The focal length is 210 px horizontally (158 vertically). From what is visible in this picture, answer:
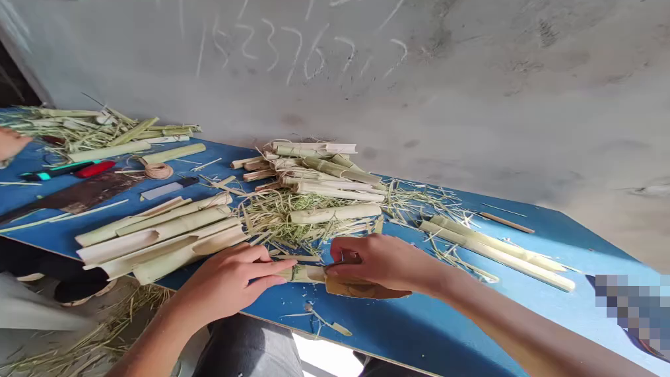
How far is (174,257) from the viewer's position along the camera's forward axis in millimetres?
234

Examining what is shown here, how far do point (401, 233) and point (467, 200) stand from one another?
1.147ft

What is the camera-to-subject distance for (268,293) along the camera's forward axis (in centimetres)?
26.2

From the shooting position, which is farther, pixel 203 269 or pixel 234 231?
pixel 234 231

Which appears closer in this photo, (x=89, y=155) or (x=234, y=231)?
(x=234, y=231)

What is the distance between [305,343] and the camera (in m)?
0.467

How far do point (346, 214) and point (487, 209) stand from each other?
1.491ft

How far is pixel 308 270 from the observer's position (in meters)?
0.304

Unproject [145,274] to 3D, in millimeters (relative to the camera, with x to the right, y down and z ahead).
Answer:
(-233, 142, 204)

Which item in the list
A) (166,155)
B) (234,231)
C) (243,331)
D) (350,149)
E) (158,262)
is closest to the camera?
(158,262)

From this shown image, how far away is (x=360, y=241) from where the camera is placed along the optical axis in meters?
0.283

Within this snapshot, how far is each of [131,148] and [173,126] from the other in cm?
19.1

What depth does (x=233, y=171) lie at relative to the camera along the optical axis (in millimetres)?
534

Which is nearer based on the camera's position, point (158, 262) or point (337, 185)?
point (158, 262)

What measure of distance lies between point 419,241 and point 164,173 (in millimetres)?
601

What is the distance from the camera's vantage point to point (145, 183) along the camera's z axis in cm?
38.6

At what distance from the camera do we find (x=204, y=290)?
19.8 centimetres

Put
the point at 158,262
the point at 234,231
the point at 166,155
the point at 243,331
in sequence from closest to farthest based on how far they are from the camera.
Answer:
the point at 158,262
the point at 234,231
the point at 243,331
the point at 166,155

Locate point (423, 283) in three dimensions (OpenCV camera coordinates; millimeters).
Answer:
(92, 135, 245)

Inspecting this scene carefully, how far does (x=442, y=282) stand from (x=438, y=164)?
612 mm

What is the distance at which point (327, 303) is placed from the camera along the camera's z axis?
0.280 metres

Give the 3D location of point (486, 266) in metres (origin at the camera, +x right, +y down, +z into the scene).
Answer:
(0.276, 0.196, 0.464)

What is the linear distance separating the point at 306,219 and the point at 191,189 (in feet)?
0.907
